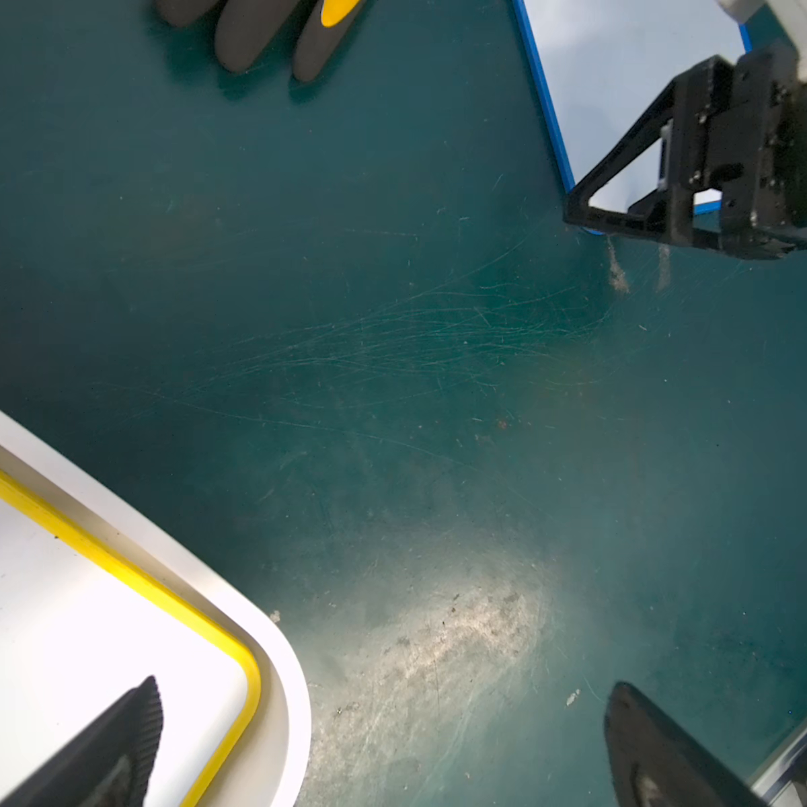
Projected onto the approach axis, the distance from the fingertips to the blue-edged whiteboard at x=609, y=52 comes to 33.2 centimeters.
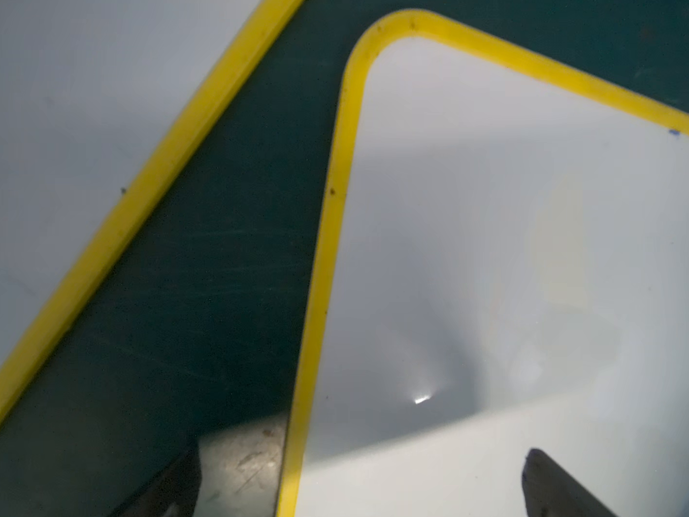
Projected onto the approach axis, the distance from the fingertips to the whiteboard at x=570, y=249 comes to 3.8 centimeters.
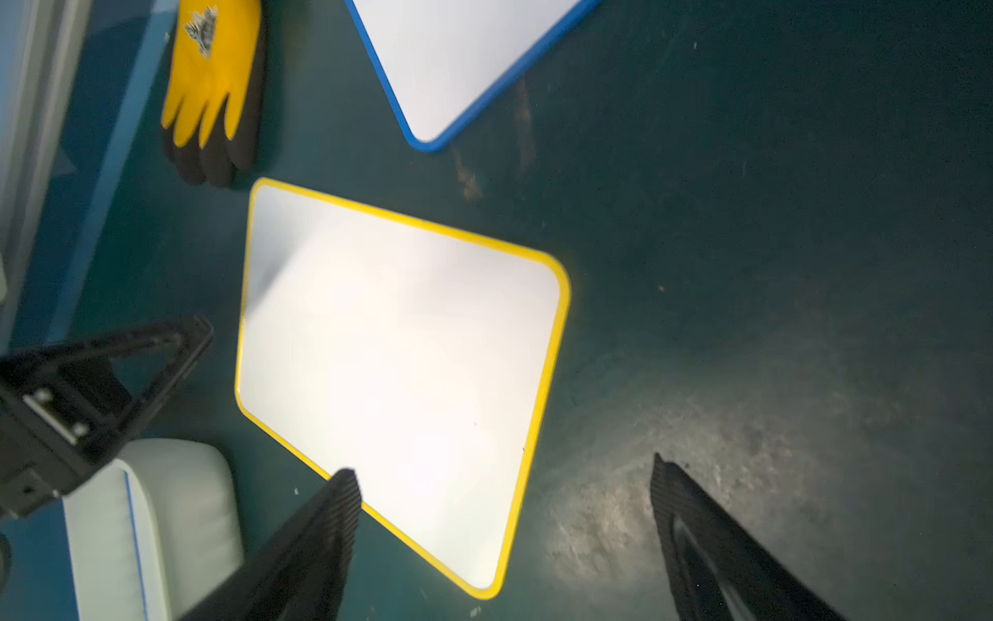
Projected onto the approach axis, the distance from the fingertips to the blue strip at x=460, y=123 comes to 18.1 centimeters.
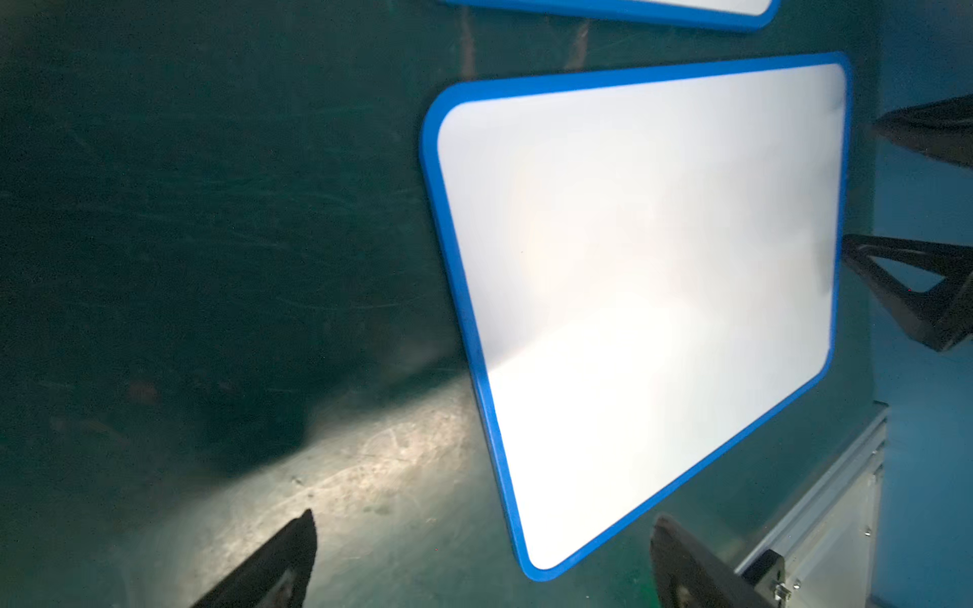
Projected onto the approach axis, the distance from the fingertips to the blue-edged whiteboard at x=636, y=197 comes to 11.1 centimeters.
